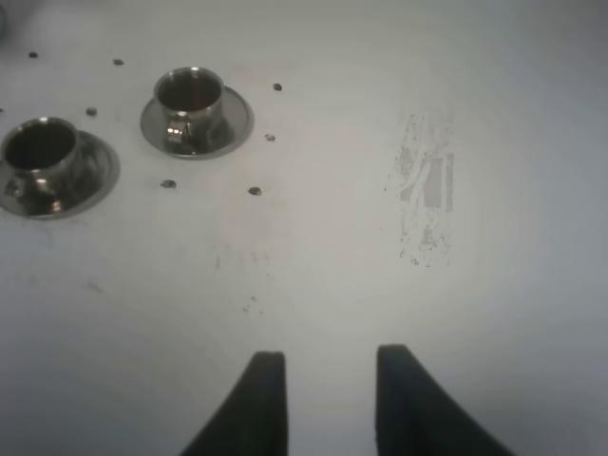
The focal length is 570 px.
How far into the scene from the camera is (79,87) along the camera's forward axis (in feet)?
1.740

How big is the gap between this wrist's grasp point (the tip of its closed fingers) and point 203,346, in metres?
0.269

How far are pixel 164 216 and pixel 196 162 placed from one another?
5.9 cm

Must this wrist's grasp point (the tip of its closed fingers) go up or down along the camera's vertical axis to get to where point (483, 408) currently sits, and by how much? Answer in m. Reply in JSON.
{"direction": "down", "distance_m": 0.077}

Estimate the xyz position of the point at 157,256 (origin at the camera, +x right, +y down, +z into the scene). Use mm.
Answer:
(-106, 18, 419)

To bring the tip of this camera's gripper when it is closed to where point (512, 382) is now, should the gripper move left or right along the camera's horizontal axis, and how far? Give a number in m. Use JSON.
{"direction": "right", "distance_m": 0.128}

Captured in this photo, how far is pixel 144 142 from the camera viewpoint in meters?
0.488

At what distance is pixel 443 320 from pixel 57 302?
263 millimetres

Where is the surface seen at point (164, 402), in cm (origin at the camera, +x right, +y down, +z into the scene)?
(-8.4, 10.5, 35.4)

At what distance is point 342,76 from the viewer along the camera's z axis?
54.4 centimetres

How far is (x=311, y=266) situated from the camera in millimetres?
414

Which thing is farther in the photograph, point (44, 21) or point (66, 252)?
point (44, 21)

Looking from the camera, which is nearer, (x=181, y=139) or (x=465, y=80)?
(x=181, y=139)

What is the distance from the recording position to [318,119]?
1.669 feet

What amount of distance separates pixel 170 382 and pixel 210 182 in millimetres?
168

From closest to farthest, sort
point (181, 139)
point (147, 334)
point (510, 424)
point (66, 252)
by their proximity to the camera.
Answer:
1. point (510, 424)
2. point (147, 334)
3. point (66, 252)
4. point (181, 139)

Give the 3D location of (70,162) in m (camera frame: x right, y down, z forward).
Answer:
(-0.174, -0.052, 0.434)

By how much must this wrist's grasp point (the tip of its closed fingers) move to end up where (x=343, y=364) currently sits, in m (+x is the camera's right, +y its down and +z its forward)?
(0.022, 0.055, 0.250)

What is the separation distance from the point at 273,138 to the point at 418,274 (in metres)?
0.176

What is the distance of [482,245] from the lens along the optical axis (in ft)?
1.399

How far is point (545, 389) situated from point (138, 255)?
290mm

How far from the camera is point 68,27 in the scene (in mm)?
587

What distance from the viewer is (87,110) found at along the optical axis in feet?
1.678

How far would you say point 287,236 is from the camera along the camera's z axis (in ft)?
1.415

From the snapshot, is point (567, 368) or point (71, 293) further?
point (71, 293)

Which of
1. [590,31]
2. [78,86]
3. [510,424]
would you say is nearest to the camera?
[510,424]

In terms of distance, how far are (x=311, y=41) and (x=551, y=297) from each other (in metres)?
0.338
